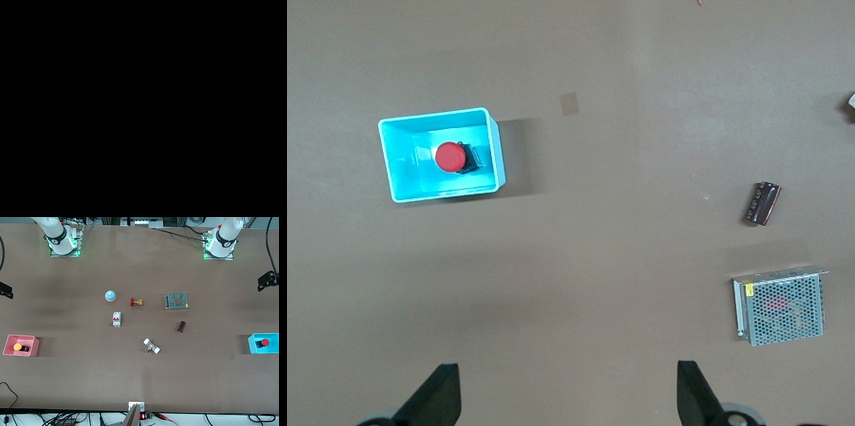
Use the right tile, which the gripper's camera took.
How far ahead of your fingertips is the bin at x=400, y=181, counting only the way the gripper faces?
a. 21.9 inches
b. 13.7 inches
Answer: b. 13.7 inches
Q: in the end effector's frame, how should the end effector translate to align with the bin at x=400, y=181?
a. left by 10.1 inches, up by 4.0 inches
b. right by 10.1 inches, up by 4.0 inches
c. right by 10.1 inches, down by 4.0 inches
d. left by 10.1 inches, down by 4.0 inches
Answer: a. left by 10.1 inches, up by 4.0 inches
